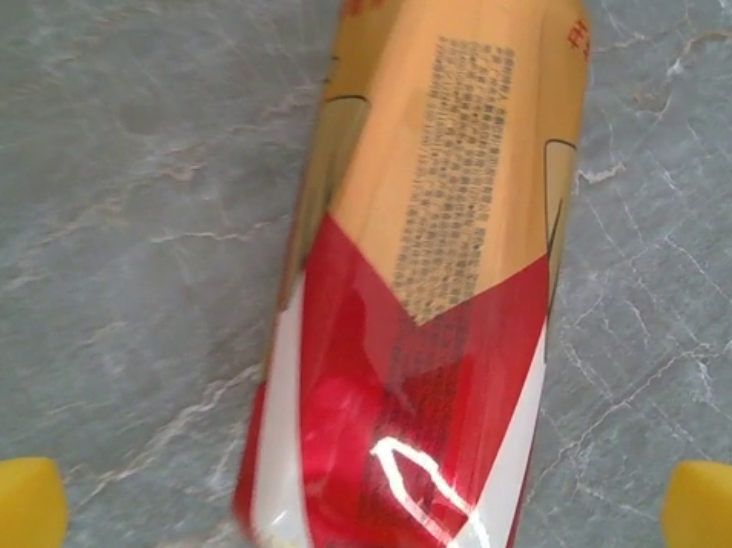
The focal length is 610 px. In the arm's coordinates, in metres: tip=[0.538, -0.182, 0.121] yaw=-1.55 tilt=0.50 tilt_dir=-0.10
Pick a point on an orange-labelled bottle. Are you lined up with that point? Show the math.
Orange-labelled bottle: pixel (398, 404)
Going straight down, the gripper lands at: (354, 438)
Error right in the image ≈ 0.009 m
Error up in the image ≈ 0.007 m
Image right, in the arm's axes = (cos(yaw), sin(yaw)) = (cos(-1.55), sin(-1.55)) = (0.021, -1.000)
Image up, in the arm's axes = (-sin(yaw), cos(yaw)) = (1.000, 0.021)
Move = error right × image right + error up × image up = 0.009 × (0.021, -1.000) + 0.007 × (1.000, 0.021) = (0.007, -0.009) m
Target = tip + move = (0.538, -0.182) + (0.007, -0.009) = (0.545, -0.191) m
Length of the move = √(0.007² + (-0.009)²) = 0.011 m
Lined up (within 0.02 m)? 0.011 < 0.02, so yes
